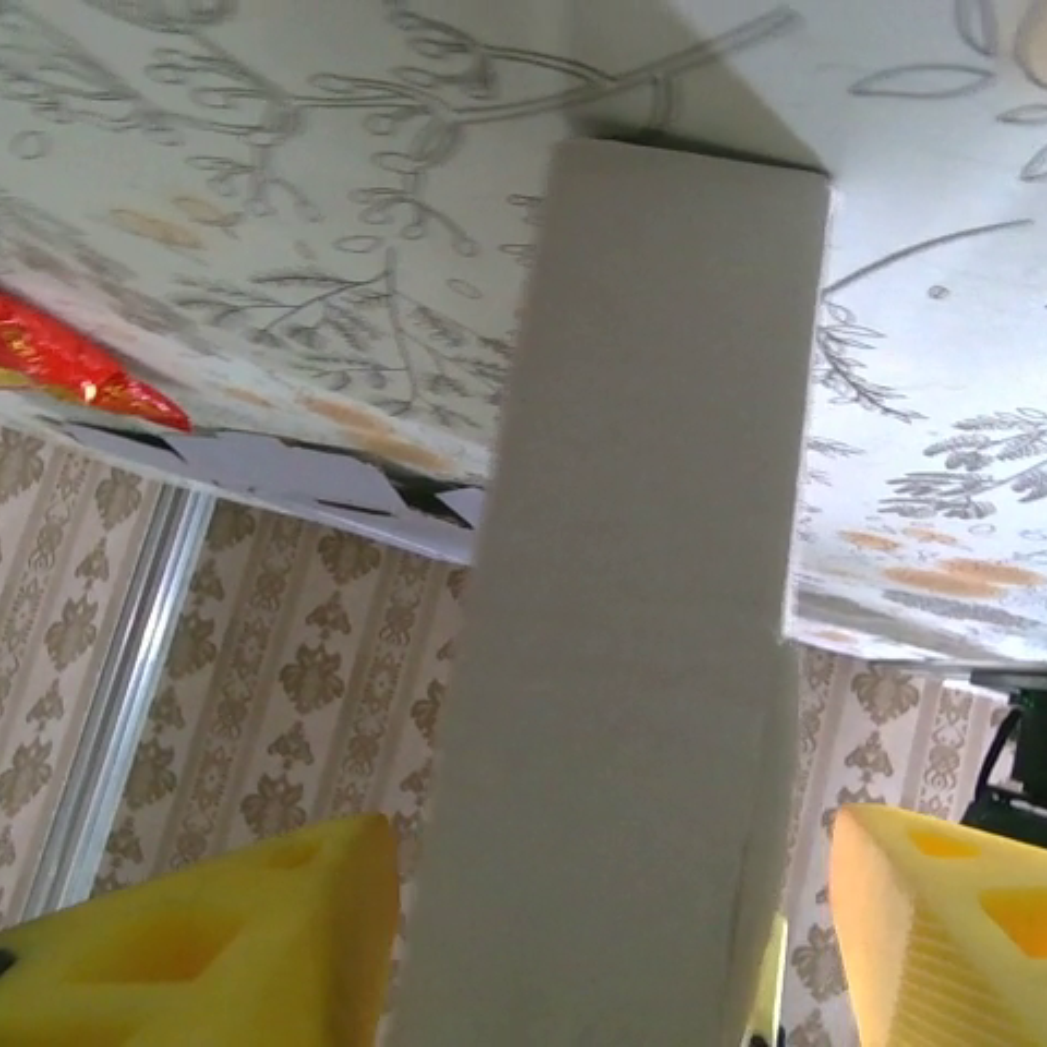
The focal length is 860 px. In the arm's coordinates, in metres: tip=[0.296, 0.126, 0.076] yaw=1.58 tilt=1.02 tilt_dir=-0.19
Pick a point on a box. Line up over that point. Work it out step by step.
Box: at (642, 614)
Spot straight below the gripper: (775, 267)
Error right in the image: about -0.004 m
Error up in the image: about 0.020 m, ignoring height (the point only appears below the landing spot because of the viewpoint)
Image right, in the arm's axes = (cos(yaw), sin(yaw)) = (cos(1.58), sin(1.58)) = (-0.009, 1.000)
Image up, in the arm's axes = (-sin(yaw), cos(yaw)) = (-1.000, -0.009)
Move = error right * image right + error up * image up = -0.004 * (-0.009, 1.000) + 0.020 * (-1.000, -0.009) = (-0.020, -0.004) m
Target = tip + move = (0.296, 0.126) + (-0.020, -0.004) = (0.276, 0.122) m
Distance to move = sqrt((-0.020)^2 + (-0.004)^2) = 0.02040 m
Lined up to begin with (within 0.02 m)? 0.02040 >= 0.02, so no
